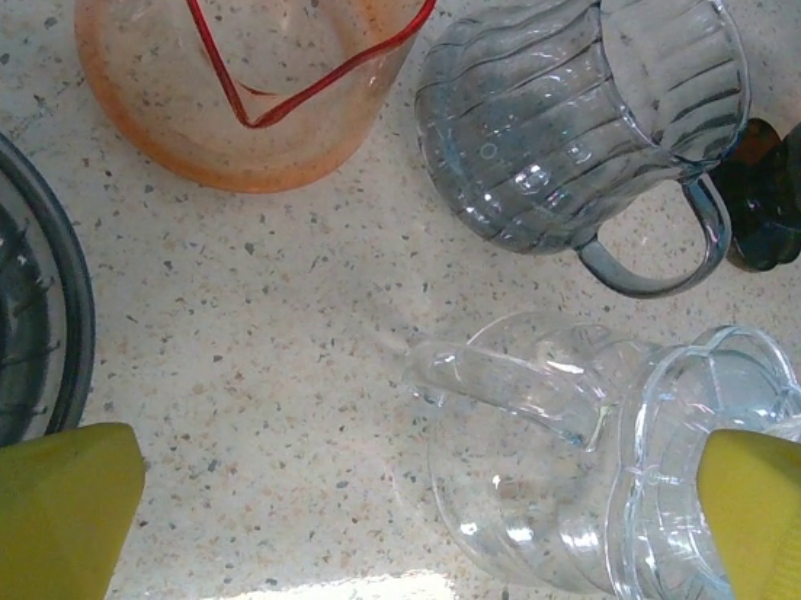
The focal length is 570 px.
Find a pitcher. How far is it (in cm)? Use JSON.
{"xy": [592, 92], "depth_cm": 17.1}
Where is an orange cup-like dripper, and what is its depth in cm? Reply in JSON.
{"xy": [246, 29], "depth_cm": 21.4}
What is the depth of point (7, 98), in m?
0.174
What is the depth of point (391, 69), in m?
0.237
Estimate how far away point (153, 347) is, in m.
0.184
